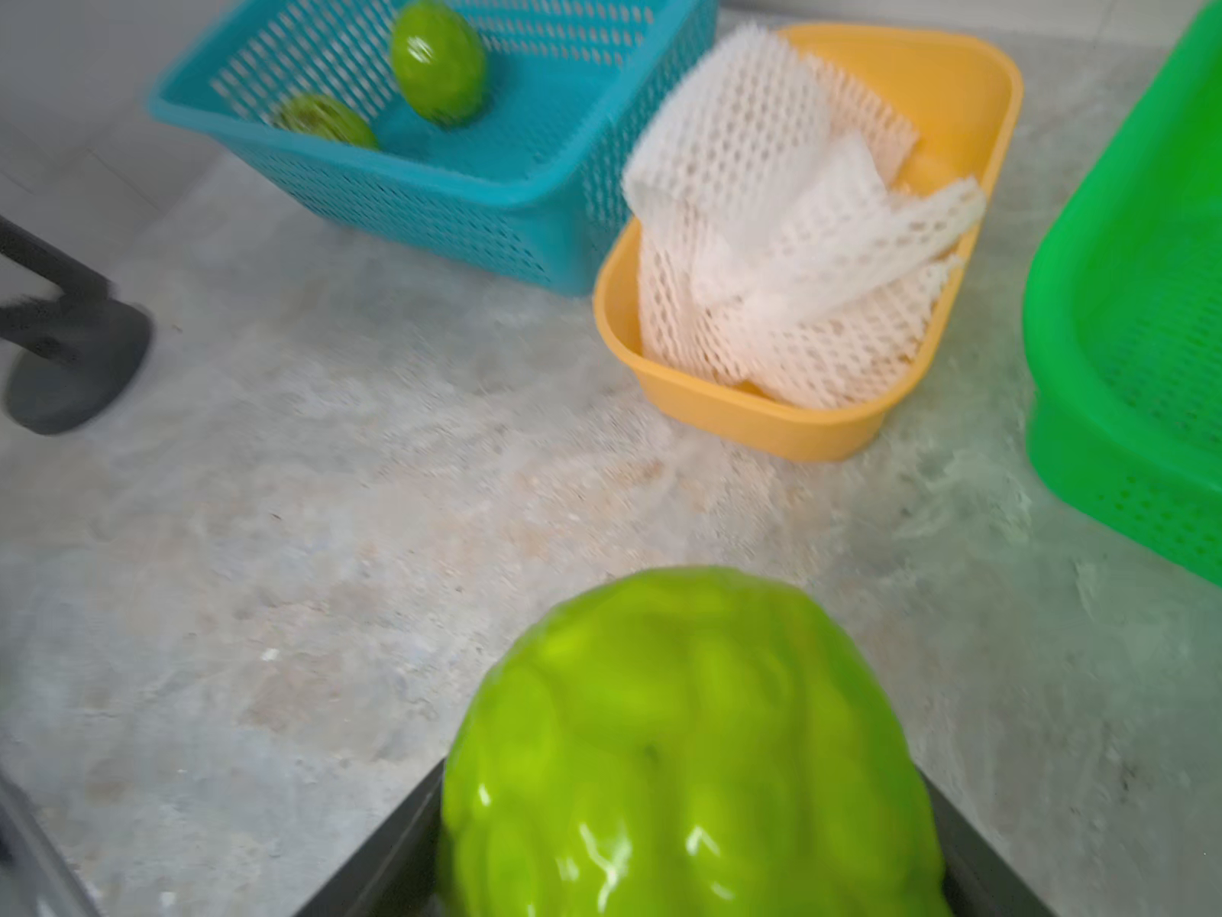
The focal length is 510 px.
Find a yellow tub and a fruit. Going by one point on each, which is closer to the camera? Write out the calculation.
Yellow tub: at (948, 81), depth ≈ 29.9 cm
Fruit: at (632, 797), depth ≈ 6.4 cm
Comparison: 6.4 < 29.9
Closer to the camera: fruit
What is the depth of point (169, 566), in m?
0.34
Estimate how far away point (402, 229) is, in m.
0.37
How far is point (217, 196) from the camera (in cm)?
49.7
